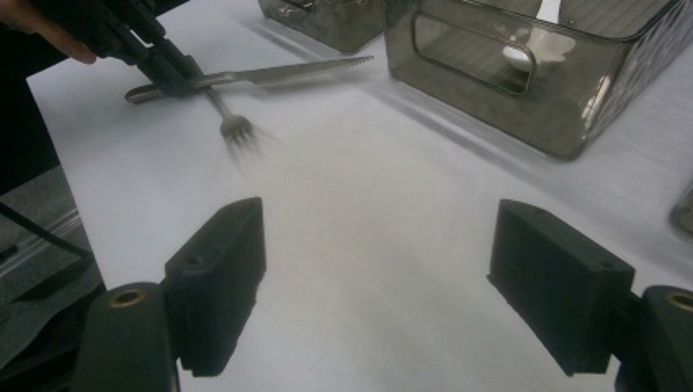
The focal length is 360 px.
[request] the depth at the spot at pixel (569, 49)? In inches, please. Digits only.
[reply] 6.2
[request] Compute the norm of the vector from the spot at pixel (489, 253) to the spot at pixel (569, 49). In inches, please. Digits only.
[reply] 4.0
[request] If you measured from the camera, how much farther would the spot at pixel (100, 85) be than the spot at pixel (237, 304)? In inches, please. Digits only.
[reply] 11.2
[request] Am I right that the spot at pixel (23, 185) is closer to the camera than the spot at pixel (195, 356), or not? Reply YES or NO.
[reply] NO
[request] What distance separates the spot at pixel (49, 298) from the camera? In inches, please. Digits only.
[reply] 12.3
[request] Checking: how far is the spot at pixel (489, 253) from my camera right now? In inches, please. Digits only.
[reply] 7.1
